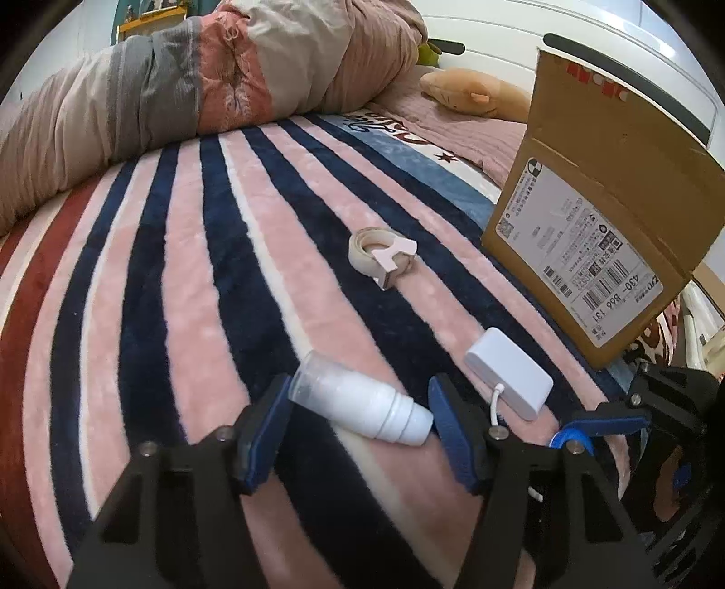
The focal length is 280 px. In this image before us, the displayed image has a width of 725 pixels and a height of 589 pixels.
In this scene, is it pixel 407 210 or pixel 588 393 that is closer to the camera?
pixel 588 393

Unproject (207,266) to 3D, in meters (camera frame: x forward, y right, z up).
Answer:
(0.160, -0.101, 0.026)

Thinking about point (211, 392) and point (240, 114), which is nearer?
point (211, 392)

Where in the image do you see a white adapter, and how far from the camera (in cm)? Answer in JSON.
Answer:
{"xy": [509, 378], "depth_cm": 12.6}

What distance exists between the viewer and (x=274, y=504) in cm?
8.6

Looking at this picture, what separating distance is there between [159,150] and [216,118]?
0.354 ft

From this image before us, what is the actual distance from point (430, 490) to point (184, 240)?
222mm

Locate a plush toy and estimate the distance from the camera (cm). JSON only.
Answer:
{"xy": [476, 93], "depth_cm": 32.2}

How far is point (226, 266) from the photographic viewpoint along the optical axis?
163 millimetres

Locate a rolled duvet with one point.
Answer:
[190,85]

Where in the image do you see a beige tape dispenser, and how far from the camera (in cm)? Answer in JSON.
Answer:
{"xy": [383, 258], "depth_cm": 16.7}

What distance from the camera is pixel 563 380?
14.4 centimetres

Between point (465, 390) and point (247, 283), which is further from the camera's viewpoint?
point (247, 283)

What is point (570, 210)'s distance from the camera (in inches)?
5.44

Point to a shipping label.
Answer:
(602, 218)

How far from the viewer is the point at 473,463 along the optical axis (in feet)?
0.218

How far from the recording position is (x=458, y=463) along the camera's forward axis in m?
0.077

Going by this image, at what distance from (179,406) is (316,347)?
0.247ft

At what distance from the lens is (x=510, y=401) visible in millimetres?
127

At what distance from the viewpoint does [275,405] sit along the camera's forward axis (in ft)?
0.310

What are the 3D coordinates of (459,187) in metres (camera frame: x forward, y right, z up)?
(0.295, 0.116, 0.142)

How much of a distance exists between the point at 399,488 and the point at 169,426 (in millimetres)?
106

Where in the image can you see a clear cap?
(358,400)
